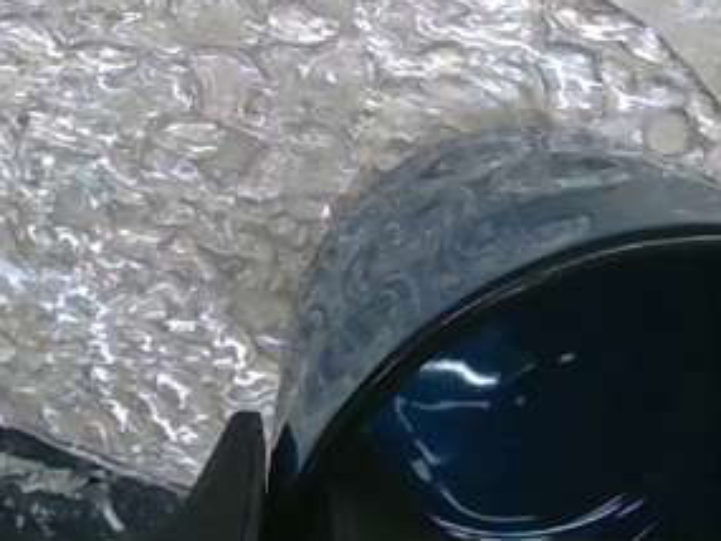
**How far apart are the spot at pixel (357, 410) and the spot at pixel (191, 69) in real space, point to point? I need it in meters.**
0.103m.

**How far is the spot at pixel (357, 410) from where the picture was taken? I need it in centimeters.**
10.8cm.

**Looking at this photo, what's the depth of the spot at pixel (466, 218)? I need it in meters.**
0.134m.

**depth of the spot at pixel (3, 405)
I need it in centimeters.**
21.2cm.

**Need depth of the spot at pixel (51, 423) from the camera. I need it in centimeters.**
21.3cm.

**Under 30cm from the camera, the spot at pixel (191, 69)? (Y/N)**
Y.

